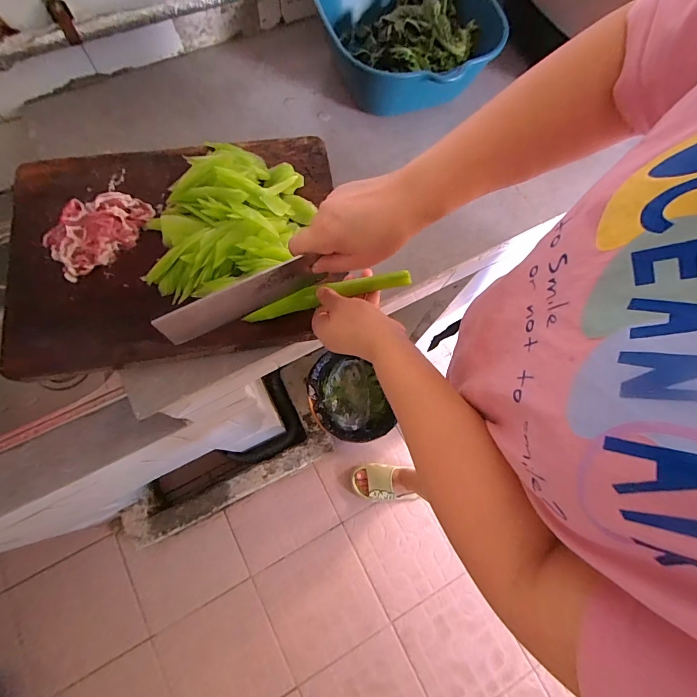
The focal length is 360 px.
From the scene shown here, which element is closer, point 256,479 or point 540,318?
point 540,318

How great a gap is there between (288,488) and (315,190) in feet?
2.948

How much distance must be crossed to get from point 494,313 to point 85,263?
458 mm

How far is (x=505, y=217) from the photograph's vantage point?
510mm

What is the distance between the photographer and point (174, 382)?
432 millimetres

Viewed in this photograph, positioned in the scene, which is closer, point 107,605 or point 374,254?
point 374,254

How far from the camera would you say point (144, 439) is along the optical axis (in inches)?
20.12

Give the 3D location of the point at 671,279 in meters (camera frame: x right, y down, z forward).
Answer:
(0.151, -0.032, 0.168)

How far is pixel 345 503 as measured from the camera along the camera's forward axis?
1.088 m

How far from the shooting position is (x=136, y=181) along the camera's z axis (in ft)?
1.528

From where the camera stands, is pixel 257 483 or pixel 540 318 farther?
pixel 257 483

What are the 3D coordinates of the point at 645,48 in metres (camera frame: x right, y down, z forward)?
(0.195, -0.197, 0.237)

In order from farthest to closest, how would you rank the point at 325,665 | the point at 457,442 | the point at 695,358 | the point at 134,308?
1. the point at 325,665
2. the point at 134,308
3. the point at 457,442
4. the point at 695,358

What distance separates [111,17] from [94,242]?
307mm

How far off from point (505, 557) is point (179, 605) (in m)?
1.099

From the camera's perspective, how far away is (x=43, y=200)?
1.479ft

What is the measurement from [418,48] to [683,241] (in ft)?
1.792

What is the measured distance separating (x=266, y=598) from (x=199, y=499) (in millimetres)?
338

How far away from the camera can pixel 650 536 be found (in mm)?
146

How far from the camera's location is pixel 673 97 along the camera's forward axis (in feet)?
0.772

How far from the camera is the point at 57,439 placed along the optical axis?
507 millimetres

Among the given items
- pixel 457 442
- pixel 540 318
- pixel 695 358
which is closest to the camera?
pixel 695 358

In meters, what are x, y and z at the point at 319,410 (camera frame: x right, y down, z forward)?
(-0.076, 0.161, 0.930)
